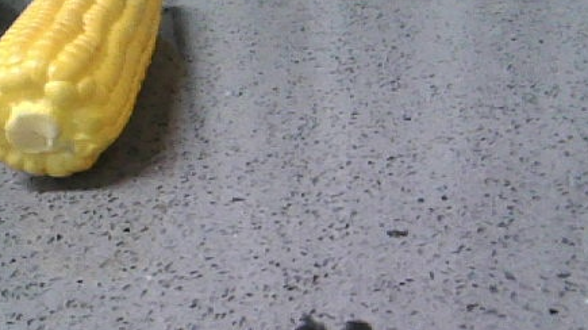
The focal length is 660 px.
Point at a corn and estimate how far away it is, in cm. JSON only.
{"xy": [56, 88], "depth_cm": 20.5}
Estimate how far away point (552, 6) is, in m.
0.326
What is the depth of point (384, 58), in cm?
29.3
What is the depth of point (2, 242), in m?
0.209
